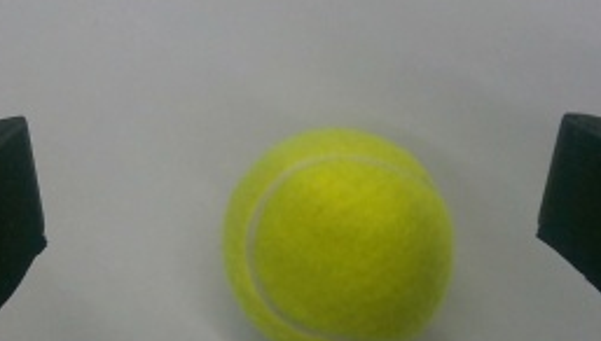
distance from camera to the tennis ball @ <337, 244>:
12cm
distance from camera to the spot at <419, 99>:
21cm
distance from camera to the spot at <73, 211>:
20cm
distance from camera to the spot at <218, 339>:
18cm
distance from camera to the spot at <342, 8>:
23cm
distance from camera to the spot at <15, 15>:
25cm
